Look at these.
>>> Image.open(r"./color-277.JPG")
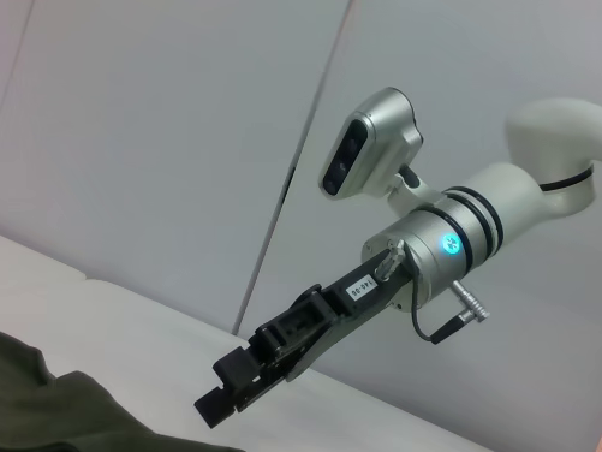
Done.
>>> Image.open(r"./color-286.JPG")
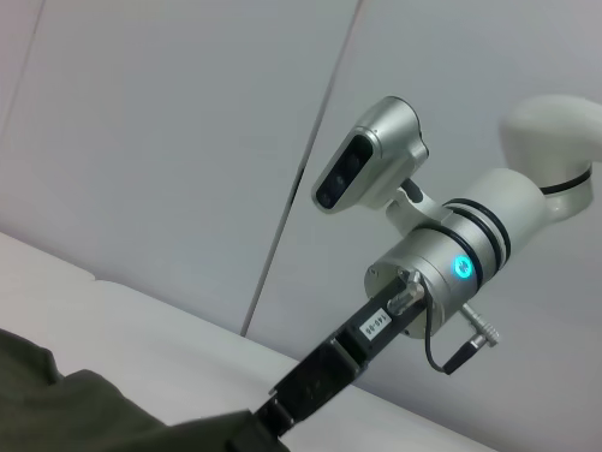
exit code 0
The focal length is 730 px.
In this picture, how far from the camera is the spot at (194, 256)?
87.0 cm
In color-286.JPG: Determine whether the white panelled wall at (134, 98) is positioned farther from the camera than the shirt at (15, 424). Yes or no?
yes
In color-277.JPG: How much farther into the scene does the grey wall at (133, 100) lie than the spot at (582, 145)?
31.1 cm
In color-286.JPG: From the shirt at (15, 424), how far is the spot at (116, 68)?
55.9 cm
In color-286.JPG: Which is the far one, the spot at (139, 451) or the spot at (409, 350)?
the spot at (409, 350)
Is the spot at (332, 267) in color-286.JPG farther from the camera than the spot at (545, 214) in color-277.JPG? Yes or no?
yes
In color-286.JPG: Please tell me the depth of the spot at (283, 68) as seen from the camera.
84.4 cm
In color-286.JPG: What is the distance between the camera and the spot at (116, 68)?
89.5 cm
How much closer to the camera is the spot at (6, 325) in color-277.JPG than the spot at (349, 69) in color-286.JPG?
20.6 cm
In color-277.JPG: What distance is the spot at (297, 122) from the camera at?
83.7 cm
